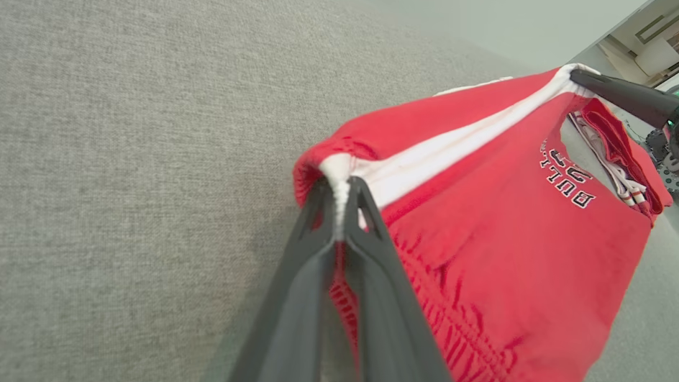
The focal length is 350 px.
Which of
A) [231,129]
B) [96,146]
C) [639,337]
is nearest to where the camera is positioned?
[96,146]

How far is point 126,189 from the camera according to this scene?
122mm

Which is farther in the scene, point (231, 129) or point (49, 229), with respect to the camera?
point (231, 129)

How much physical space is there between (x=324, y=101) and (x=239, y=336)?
13.1cm

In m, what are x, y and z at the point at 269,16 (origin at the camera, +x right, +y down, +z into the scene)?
(-0.045, -0.113, 0.217)

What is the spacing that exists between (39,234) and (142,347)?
47 millimetres

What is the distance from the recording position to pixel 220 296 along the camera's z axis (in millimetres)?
123

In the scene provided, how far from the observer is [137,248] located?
116 mm

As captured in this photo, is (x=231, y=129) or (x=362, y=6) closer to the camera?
(x=231, y=129)

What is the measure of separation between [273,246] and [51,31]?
128 mm

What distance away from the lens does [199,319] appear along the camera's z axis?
4.60 inches

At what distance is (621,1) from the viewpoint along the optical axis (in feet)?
2.808

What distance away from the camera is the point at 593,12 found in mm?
865

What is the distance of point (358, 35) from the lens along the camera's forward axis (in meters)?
0.266

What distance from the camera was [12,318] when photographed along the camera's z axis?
9.2cm

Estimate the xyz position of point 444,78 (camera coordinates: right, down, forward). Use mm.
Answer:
(92, -99, 303)

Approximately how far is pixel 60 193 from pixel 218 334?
7.0cm

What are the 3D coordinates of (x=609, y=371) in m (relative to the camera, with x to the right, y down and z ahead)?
(0.176, 0.118, 0.233)

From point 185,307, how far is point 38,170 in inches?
2.62

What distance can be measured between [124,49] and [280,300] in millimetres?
144

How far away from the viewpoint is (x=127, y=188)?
0.122 metres

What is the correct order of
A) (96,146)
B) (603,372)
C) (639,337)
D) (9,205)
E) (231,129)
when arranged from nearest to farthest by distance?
(9,205), (96,146), (231,129), (603,372), (639,337)

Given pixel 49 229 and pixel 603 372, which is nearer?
pixel 49 229
